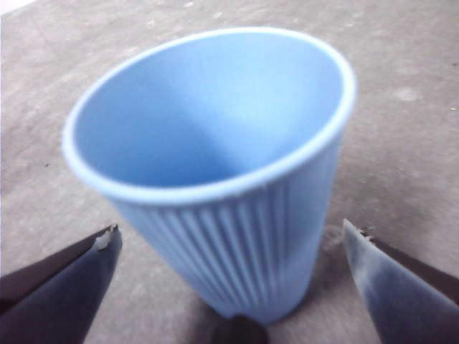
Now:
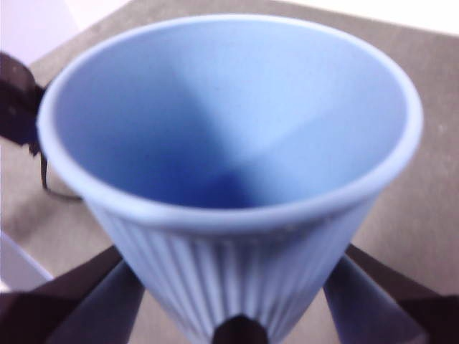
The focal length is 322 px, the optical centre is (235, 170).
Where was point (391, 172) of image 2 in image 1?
moved
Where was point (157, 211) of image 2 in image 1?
moved
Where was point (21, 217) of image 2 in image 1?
out of view
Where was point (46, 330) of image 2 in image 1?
on the gripper
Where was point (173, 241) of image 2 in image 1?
moved
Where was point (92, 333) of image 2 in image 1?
on the gripper
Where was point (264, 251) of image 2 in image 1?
on the gripper
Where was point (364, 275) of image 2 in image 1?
on the gripper
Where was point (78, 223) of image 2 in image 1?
out of view
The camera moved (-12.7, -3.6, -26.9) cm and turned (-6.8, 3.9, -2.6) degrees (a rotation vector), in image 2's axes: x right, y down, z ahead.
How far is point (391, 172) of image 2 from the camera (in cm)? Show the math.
In image 1: it moved, so can't triangulate
Depth by eye ≈ 5.9 cm
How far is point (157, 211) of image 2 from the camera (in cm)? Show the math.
In image 1: it moved, so can't triangulate
Depth by eye ≈ 5.3 cm
